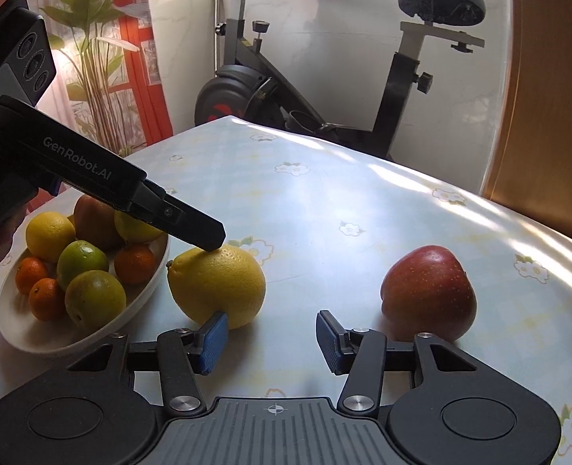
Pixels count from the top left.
[request] Assess if the cream oval bowl located at (x=49, y=343) is at a larger distance from the camera than the potted plant located at (x=88, y=50). True or false?
[reply] False
[request] Which is nearest the camera out of the lemon located at (x=219, y=284) and the spot at (x=411, y=135)?
[reply] The lemon located at (x=219, y=284)
[request] Of the spot at (x=419, y=153) and the apple located at (x=428, y=292), which one is farther from the camera?
[reply] The spot at (x=419, y=153)
[request] Which is the closer of the two, the spot at (x=178, y=203) or the spot at (x=483, y=246)?
[reply] The spot at (x=178, y=203)
[request] From the camera's point of view, is the exercise bike located at (x=286, y=90) or the spot at (x=144, y=312) farther away?
[reply] The exercise bike located at (x=286, y=90)
[request] The spot at (x=250, y=267) and the potted plant located at (x=88, y=50): distance (centimeters)?
[reply] About 80.2 centimeters
